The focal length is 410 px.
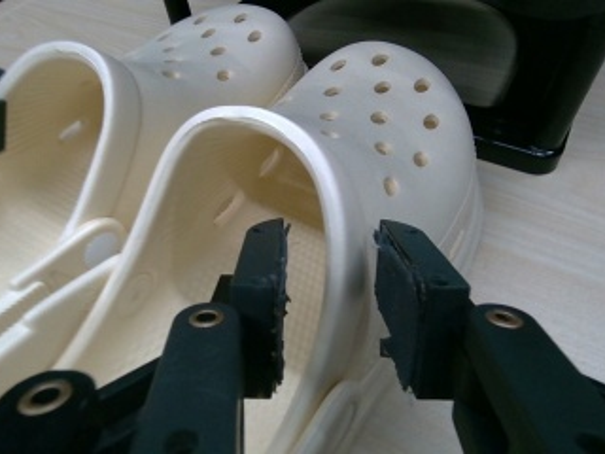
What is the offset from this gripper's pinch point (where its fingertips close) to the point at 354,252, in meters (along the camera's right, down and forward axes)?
(0.005, -0.003, -0.020)

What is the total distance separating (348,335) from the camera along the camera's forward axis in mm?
94

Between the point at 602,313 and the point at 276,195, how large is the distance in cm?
14.8

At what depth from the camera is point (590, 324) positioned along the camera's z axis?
0.17 m

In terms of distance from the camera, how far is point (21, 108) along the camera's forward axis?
0.17 metres

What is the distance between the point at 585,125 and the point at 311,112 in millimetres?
183

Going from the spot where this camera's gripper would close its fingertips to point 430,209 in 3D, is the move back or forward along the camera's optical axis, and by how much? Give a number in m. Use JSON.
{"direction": "forward", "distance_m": 0.031}

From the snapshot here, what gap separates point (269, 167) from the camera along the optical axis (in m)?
0.18

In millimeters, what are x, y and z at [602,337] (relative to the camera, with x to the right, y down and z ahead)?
(123, 45, 169)

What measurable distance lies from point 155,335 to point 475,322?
5.09 inches

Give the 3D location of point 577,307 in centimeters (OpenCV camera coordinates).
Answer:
(11.8, 3.5, 17.7)

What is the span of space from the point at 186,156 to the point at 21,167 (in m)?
0.10

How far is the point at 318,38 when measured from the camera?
0.33 metres

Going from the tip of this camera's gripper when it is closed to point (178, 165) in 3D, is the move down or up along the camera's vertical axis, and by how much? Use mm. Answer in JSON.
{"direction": "up", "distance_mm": 29}

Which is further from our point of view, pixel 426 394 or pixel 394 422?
pixel 394 422

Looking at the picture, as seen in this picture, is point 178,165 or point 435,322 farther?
point 178,165

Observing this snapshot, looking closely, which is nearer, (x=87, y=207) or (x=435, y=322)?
(x=435, y=322)

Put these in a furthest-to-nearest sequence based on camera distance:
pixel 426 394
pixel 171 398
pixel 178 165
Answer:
pixel 178 165, pixel 426 394, pixel 171 398

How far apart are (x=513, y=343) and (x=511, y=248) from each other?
15.2 centimetres

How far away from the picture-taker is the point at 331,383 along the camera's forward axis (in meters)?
0.09

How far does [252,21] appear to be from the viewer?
212mm

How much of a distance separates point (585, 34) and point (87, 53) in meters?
0.20

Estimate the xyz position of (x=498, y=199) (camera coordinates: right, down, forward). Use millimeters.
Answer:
(102, -14, 215)

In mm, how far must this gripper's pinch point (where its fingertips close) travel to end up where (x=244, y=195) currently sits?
81

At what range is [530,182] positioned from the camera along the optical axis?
8.69 inches

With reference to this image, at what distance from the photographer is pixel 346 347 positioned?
3.69 inches

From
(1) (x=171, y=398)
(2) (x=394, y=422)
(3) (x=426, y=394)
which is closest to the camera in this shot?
(1) (x=171, y=398)
